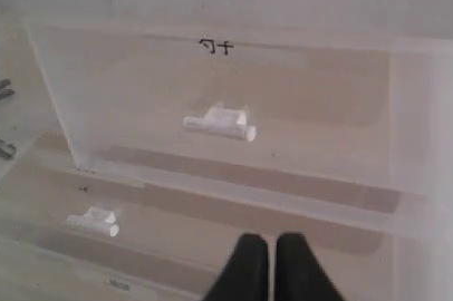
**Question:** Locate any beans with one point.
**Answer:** I don't see the beans anywhere in the frame.

**Question:** Can you see the full-width drawers?
**Answer:** Yes.

